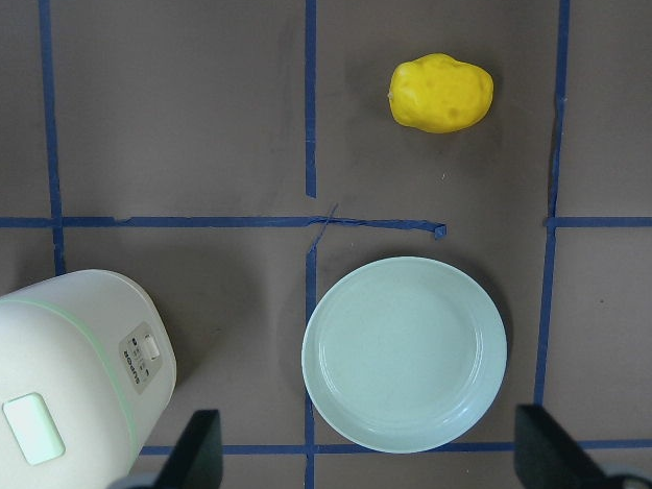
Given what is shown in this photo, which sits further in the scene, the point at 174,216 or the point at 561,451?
the point at 174,216

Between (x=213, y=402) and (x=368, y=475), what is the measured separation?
7.18 inches

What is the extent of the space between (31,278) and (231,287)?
0.641 feet

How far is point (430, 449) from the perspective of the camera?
511 millimetres

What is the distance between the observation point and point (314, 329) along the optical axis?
0.47m

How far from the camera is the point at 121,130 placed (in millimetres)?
457

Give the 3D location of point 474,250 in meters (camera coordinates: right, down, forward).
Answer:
(0.148, 0.006, 0.479)

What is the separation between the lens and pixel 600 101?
1.501 ft

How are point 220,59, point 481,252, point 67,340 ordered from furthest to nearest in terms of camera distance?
point 481,252 → point 220,59 → point 67,340

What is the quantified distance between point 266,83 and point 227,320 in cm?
23.4

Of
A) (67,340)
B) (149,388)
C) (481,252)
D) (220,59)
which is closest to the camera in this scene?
(67,340)

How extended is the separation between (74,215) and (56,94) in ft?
0.37

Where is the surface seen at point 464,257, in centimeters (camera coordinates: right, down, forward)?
(13.9, 1.2, 48.0)

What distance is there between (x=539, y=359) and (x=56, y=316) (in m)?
0.44

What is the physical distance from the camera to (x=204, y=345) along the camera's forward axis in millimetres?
490

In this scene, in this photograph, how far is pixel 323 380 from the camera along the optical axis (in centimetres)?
47.9

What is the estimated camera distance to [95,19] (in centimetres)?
44.1

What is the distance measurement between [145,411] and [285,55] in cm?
32.9

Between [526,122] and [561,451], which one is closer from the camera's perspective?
[561,451]

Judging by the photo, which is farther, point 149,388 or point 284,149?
point 284,149

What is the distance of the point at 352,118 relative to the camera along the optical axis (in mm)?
457

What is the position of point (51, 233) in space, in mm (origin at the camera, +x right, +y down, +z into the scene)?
(-266, -11, 471)

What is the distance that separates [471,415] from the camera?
48.4 cm
